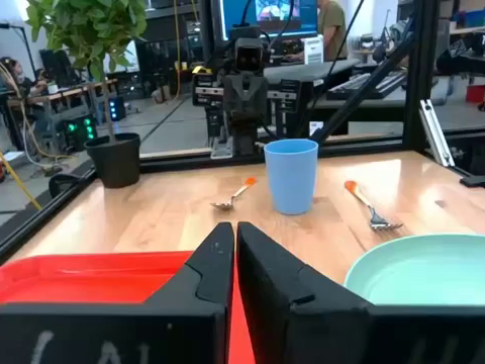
[INFO] required lateral move for the cup at (288, 191): right
[INFO] the fork at (380, 223) side relative to gripper (left/right): right
[INFO] the fork at (380, 223) forward offset from the gripper tips along the tool axis: 0.30 meters
